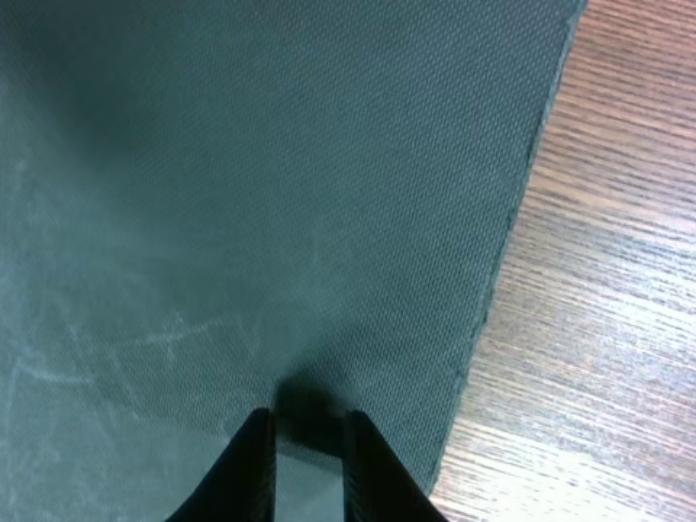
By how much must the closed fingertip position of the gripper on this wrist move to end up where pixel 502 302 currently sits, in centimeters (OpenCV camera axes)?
(6.3, -2.0, 8.1)

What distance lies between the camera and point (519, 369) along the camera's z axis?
17.9 centimetres

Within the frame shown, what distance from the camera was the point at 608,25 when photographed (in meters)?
0.160

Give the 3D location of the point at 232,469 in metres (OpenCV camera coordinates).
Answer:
(-0.017, 0.030, 0.067)

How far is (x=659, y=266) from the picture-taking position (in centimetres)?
17.2

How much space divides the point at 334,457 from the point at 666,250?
0.135m

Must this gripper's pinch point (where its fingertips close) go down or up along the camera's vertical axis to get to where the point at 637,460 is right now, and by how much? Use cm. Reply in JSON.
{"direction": "down", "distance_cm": 4.0}

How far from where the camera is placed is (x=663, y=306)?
175 millimetres

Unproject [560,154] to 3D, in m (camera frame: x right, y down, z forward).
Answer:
(0.072, -0.037, 0.167)

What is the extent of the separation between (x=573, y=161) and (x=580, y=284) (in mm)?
43

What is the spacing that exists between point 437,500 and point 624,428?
0.075 metres

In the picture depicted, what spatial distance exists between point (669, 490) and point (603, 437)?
1.29 inches

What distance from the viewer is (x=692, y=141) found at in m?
0.165

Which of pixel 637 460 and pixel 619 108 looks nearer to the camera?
pixel 619 108

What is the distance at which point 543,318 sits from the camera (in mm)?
176

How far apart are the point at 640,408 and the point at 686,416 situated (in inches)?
0.65

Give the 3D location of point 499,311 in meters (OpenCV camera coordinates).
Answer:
(0.055, 0.018, 0.176)

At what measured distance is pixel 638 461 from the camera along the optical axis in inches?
7.27

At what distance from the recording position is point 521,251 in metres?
0.172

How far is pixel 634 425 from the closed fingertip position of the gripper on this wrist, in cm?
14.6

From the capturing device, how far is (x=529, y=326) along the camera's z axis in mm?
177

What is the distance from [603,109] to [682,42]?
0.100 ft
